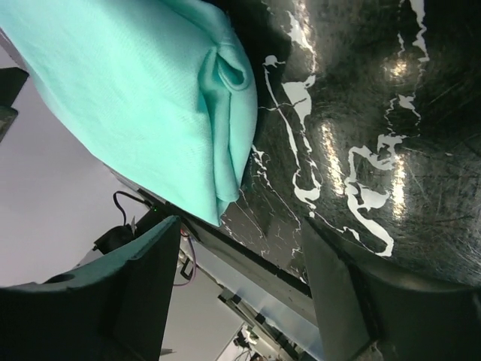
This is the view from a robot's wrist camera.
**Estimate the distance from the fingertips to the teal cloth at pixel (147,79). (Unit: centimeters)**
8.5 centimeters

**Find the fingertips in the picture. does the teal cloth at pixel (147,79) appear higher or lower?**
higher

